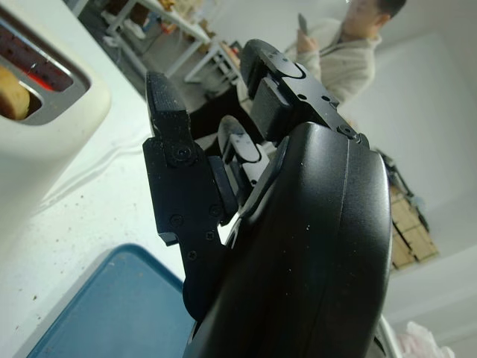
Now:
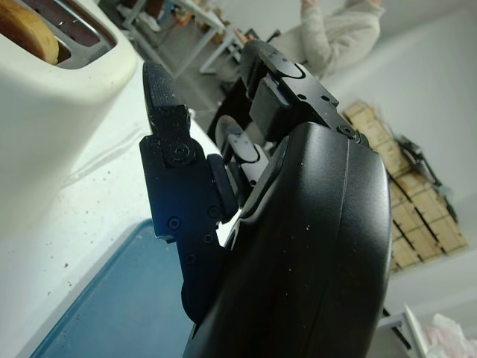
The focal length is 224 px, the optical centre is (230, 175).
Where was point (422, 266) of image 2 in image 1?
[397, 273]
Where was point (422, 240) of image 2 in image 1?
[396, 248]
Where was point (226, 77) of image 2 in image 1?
[211, 87]
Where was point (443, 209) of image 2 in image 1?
[415, 219]
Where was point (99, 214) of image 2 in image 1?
[70, 242]
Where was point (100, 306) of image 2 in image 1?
[69, 339]
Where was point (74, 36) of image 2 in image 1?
[47, 78]
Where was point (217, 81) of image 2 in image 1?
[202, 90]
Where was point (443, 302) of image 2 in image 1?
[417, 308]
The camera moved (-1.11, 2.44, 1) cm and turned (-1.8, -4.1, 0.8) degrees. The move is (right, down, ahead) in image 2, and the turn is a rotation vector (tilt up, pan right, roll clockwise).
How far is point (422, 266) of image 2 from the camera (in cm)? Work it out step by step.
In image 1: (397, 273)
Lens distortion: small
With the camera's turn undone = (397, 273) rotated by (1.8, 4.1, -0.8) degrees = (422, 268)
Disparity in y = 268 - 266 = 2 px, too small to triangulate
Depth ≈ 251.0 cm
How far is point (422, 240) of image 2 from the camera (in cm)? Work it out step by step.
In image 1: (396, 248)
Lens distortion: small
With the camera's turn undone = (396, 248) rotated by (1.8, 4.1, -0.8) degrees = (421, 242)
Disparity in y = 242 - 240 = 2 px, too small to triangulate
Depth ≈ 244.0 cm
